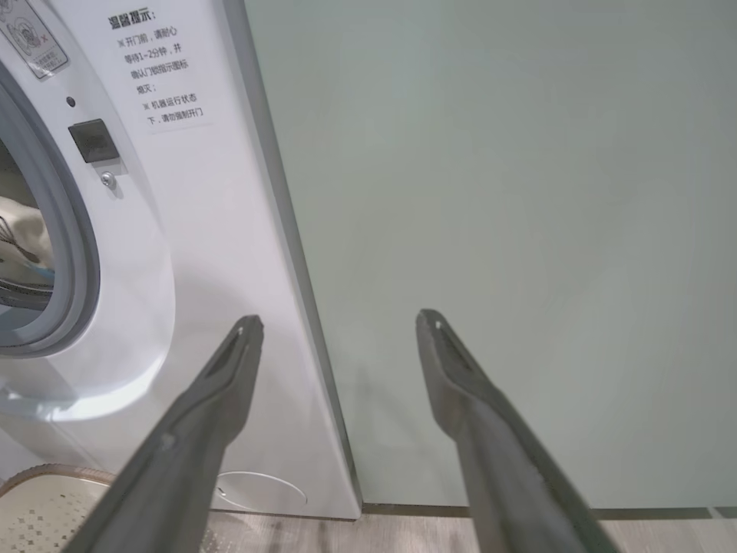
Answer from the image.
In the real scene, the surface at 631,467 and the grey door seal near 80,254 are separated by 475 mm, point to point.
The camera is separated from the surface at 336,462 by 358 mm.
Of the pair the surface at 656,419 and the grey door seal near 80,254, the one farther out is the surface at 656,419.
Seen from the camera, the surface at 521,375 lies at a depth of 270 mm.
The camera is separated from the surface at 299,413 by 311 mm.
